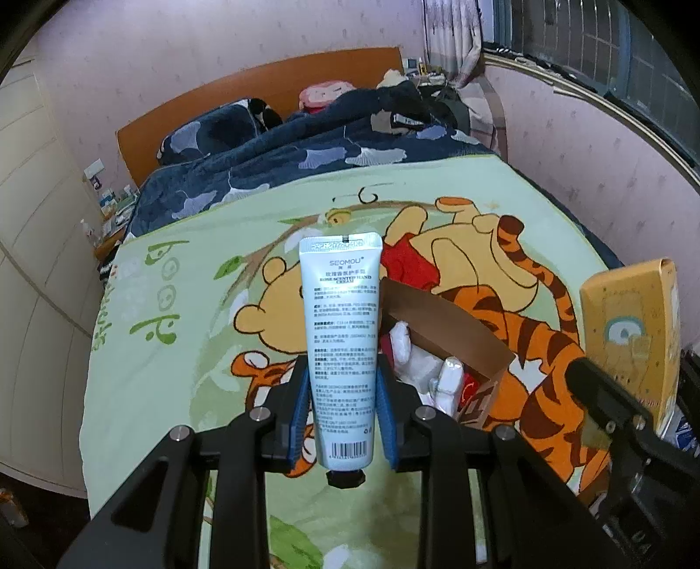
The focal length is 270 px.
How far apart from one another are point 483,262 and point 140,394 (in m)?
0.900

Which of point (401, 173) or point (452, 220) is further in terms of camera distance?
point (401, 173)

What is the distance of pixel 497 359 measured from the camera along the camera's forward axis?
1.116ft

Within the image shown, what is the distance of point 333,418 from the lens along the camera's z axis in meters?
0.101

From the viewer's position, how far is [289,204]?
0.803 m

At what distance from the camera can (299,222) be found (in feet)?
2.444

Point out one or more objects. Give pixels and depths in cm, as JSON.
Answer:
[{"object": "pale blue plastic hand-cream tube", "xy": [341, 345], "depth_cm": 10.6}, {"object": "open brown cardboard container", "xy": [454, 345], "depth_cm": 39.8}, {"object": "green cartoon-printed blanket", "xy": [183, 350], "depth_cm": 54.5}]

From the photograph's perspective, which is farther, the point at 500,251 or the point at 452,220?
the point at 452,220

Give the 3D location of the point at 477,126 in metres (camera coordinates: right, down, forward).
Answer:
(0.742, -0.918, 1.147)

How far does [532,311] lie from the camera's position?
1.653 feet

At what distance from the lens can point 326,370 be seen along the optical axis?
104 millimetres

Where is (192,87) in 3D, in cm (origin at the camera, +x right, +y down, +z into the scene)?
(-89.9, -122.2, 106.3)

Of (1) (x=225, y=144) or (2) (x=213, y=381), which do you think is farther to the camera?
(1) (x=225, y=144)

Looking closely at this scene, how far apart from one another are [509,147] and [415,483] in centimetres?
171.2

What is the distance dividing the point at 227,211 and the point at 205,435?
3.034 ft

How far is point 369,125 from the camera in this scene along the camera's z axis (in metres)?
1.214

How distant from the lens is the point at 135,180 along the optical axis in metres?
1.276

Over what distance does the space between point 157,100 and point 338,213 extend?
58.39 inches
